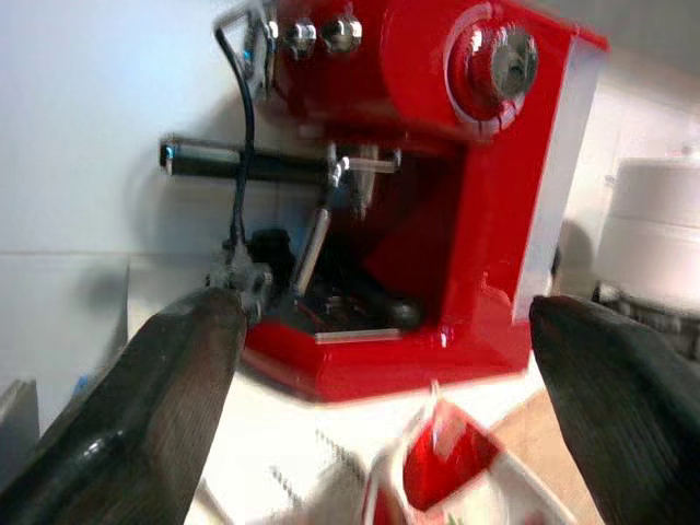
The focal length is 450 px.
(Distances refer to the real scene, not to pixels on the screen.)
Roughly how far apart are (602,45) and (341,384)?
0.32m

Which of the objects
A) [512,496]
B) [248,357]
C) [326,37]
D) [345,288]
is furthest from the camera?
[345,288]

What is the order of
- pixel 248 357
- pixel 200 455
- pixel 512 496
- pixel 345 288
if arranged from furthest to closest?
pixel 345 288 → pixel 248 357 → pixel 512 496 → pixel 200 455

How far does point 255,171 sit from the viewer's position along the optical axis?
0.32 metres

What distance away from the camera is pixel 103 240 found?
16.34 inches

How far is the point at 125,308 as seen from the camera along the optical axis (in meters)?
0.44

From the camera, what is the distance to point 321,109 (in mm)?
290

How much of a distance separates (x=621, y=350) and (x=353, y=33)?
0.773ft

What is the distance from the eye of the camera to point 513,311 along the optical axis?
14.23 inches

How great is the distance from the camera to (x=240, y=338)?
96 mm

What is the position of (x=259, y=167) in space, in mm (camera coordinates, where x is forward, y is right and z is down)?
(323, -67, -70)

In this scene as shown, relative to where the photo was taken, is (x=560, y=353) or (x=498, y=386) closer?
(x=560, y=353)

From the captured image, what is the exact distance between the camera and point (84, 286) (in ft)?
1.37

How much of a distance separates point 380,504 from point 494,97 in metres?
0.24

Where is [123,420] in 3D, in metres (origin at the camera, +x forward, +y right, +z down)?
(0.057, -0.029, 0.020)

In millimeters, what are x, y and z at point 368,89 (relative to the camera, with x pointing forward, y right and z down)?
(263, 10, -104)

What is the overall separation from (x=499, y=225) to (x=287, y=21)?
0.20m

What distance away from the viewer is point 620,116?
69.2 centimetres

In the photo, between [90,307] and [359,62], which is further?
[90,307]

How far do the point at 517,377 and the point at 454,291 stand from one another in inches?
4.55

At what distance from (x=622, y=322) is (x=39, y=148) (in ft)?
1.45

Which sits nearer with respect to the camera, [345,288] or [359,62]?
[359,62]

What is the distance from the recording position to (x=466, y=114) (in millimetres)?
287
